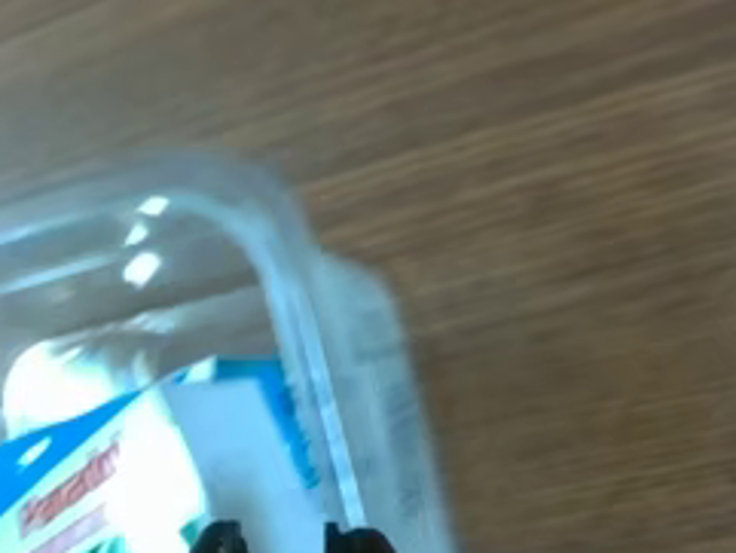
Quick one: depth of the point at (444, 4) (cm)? Approximately 23.8 cm
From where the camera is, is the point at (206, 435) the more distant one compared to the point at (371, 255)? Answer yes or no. No
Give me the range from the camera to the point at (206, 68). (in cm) Approximately 25.3 cm
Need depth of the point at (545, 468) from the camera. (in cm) Approximately 23.2 cm
